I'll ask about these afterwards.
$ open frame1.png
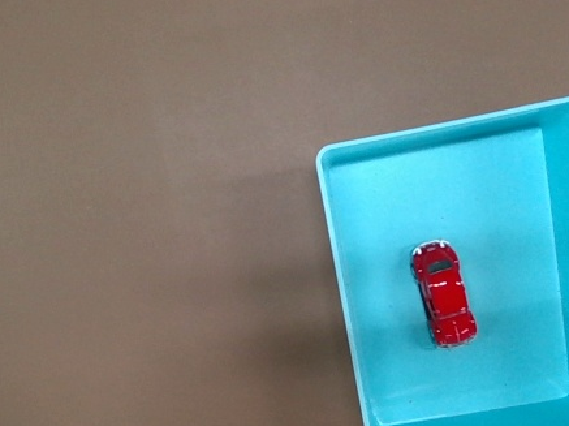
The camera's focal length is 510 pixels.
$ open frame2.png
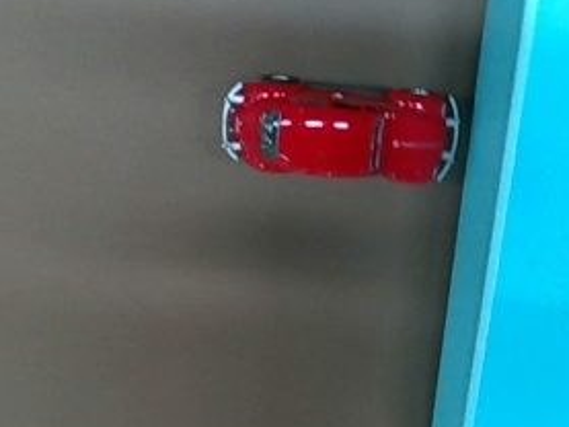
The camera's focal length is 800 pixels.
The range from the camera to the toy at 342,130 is 0.37 metres.
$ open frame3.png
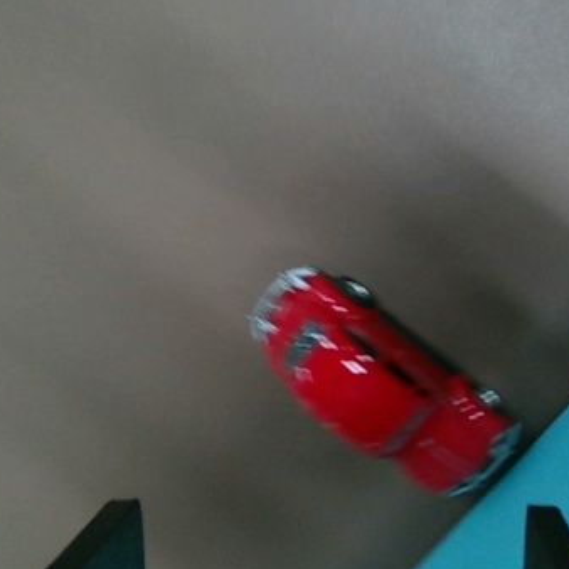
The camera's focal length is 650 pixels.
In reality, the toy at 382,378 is 0.05 metres wide.
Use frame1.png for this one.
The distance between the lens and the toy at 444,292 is 0.50 metres.
